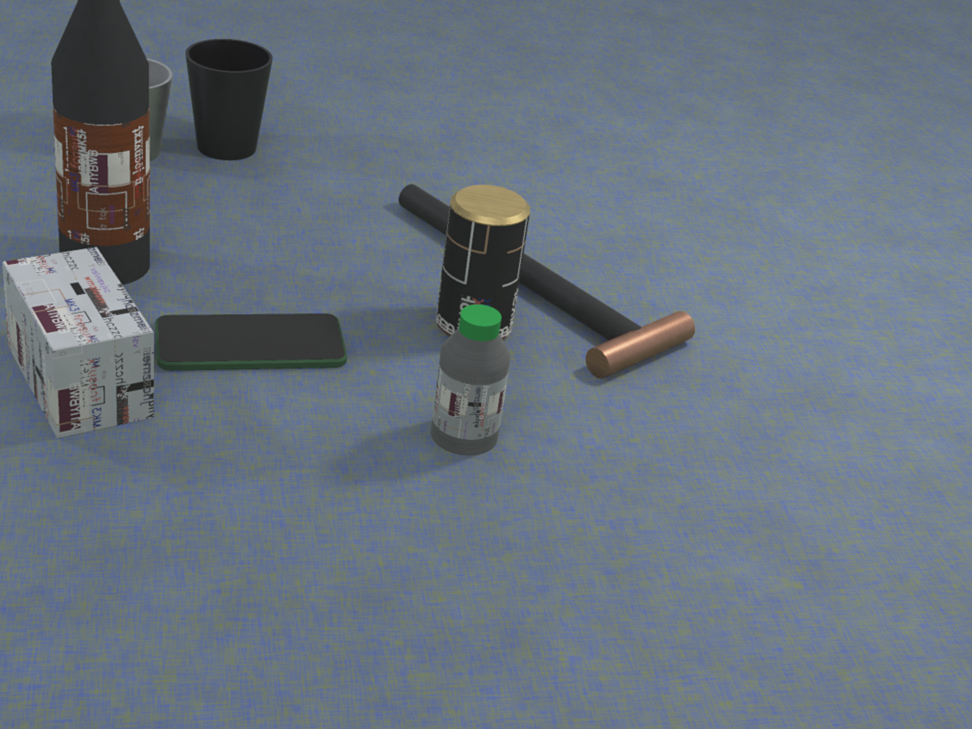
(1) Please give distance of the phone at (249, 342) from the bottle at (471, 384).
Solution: It comes to 216 mm.
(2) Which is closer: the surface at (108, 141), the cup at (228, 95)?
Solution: The nearer one is the surface at (108, 141).
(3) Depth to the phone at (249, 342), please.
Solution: It's about 1190 mm away.
